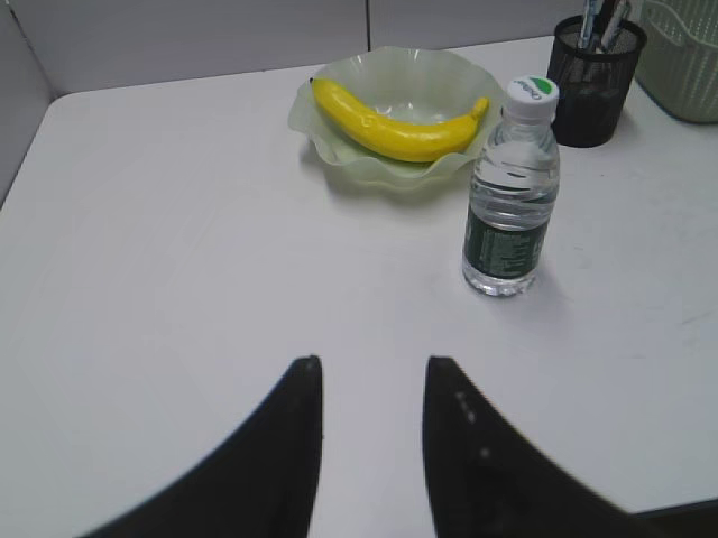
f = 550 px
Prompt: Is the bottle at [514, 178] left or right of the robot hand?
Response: Right

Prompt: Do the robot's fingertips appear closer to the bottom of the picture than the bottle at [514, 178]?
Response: Yes

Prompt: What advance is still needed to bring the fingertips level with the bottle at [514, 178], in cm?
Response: Roughly 25.3 cm

